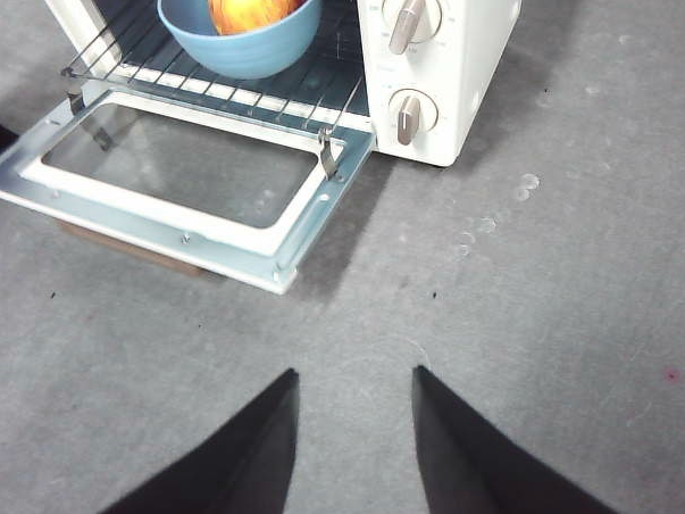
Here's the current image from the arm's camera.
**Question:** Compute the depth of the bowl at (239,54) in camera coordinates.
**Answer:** about 34.8 centimetres

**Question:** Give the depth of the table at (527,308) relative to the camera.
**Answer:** about 36.0 centimetres

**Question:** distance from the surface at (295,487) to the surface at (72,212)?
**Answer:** about 24.6 centimetres

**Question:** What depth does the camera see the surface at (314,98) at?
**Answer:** about 43.0 centimetres

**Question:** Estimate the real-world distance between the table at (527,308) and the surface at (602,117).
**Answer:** about 20.5 centimetres

